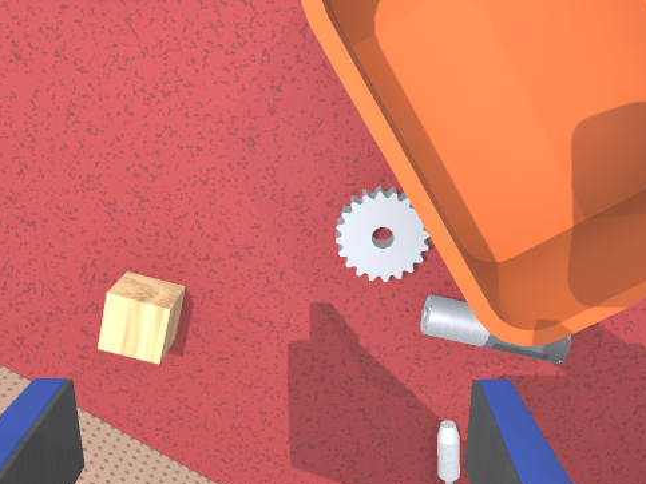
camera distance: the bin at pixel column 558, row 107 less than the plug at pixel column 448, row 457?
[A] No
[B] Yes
[B] Yes
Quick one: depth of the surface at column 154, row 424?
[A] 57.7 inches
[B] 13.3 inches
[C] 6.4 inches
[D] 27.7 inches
[B] 13.3 inches
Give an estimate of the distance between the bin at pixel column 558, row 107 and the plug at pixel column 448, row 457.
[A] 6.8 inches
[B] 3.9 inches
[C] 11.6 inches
[A] 6.8 inches
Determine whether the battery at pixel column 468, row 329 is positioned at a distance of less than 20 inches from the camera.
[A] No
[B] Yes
[B] Yes
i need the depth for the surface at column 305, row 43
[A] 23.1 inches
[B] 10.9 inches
[B] 10.9 inches
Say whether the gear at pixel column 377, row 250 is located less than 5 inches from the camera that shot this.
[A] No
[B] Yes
[A] No
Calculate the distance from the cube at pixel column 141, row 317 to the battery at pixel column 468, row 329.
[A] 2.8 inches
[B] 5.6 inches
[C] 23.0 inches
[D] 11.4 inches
[B] 5.6 inches
